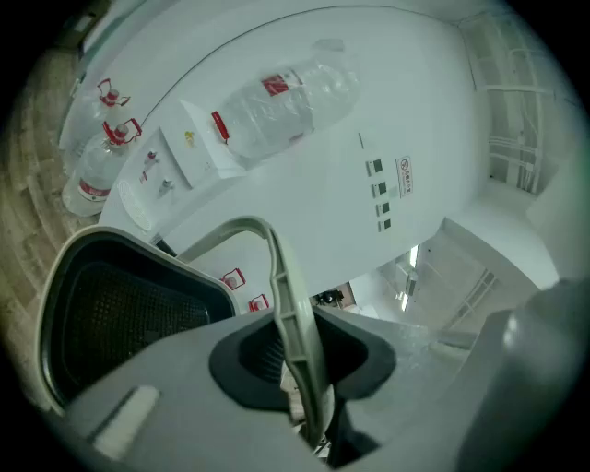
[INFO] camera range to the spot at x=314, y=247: 0.85 meters
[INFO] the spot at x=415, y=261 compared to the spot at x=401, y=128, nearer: the spot at x=401, y=128
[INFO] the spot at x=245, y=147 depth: 0.40 meters
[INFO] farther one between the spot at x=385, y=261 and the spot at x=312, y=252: the spot at x=385, y=261
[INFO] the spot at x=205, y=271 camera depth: 0.85 meters
